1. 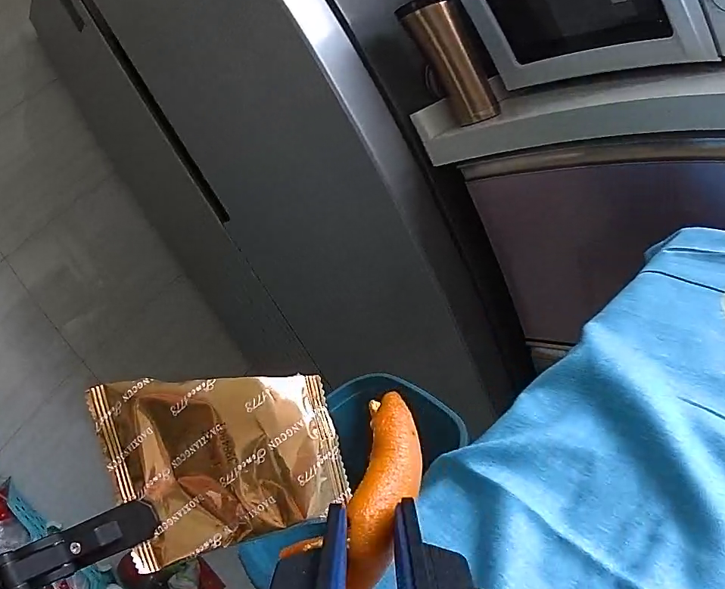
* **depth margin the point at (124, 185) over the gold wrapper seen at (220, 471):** 1079mm
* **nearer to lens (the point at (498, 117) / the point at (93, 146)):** the point at (498, 117)
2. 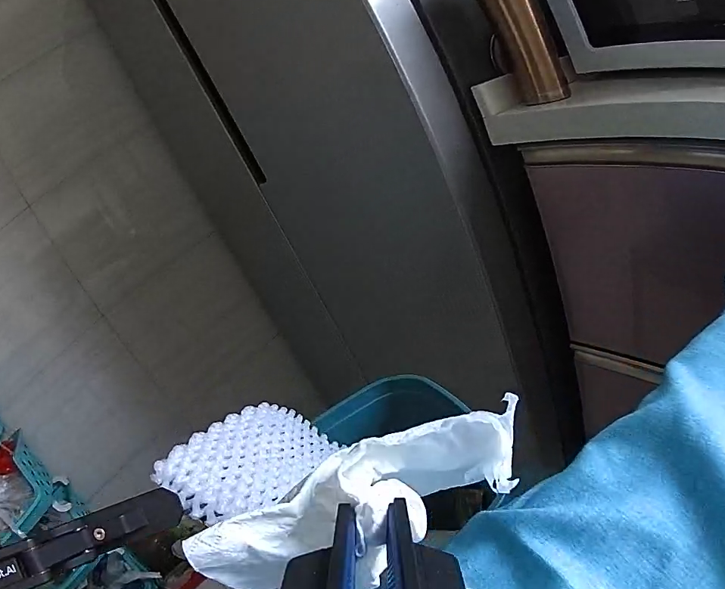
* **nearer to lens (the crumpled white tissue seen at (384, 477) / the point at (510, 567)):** the crumpled white tissue seen at (384, 477)
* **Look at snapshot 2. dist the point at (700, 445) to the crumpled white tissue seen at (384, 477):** 140mm
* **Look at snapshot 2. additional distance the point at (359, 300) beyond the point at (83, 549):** 804mm
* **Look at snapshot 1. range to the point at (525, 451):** 205mm
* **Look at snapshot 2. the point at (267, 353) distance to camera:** 1481mm
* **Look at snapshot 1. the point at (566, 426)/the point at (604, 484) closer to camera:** the point at (604, 484)
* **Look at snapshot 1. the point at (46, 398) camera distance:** 1100mm
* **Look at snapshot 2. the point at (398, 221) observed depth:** 694mm
